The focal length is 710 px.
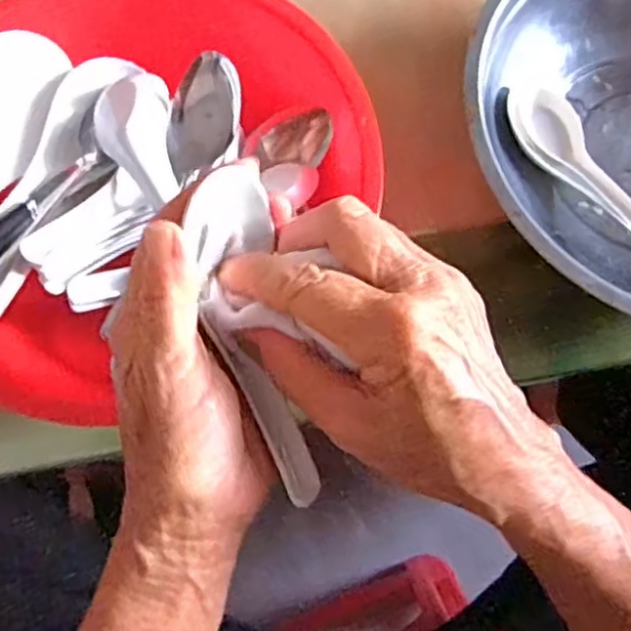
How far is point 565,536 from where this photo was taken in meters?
0.259

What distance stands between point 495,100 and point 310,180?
0.131 m

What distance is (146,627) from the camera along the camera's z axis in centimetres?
27.0

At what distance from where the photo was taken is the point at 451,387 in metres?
0.238

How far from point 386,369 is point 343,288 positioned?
31mm

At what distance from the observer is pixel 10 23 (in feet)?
1.284

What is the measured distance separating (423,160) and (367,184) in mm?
114

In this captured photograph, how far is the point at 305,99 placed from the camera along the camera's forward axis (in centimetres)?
39.2

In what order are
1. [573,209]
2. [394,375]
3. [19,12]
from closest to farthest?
[394,375], [19,12], [573,209]

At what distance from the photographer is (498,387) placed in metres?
0.259

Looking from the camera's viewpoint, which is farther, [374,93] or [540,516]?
[374,93]

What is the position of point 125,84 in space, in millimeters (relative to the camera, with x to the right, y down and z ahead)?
(-104, -129, 383)

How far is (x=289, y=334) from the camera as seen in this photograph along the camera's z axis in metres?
0.262

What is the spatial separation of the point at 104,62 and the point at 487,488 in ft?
1.023

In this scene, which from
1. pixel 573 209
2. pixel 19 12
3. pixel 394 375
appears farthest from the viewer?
pixel 573 209

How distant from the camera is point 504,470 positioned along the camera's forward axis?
0.813ft

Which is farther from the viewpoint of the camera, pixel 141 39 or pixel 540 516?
pixel 141 39

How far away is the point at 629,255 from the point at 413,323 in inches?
10.11

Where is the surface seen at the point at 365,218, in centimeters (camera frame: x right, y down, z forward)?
(1.8, -3.6, 25.4)

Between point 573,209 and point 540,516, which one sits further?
point 573,209

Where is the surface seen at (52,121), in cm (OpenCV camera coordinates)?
(-14.5, -10.9, 38.9)

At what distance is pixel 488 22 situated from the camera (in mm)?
389

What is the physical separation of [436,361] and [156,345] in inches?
3.68
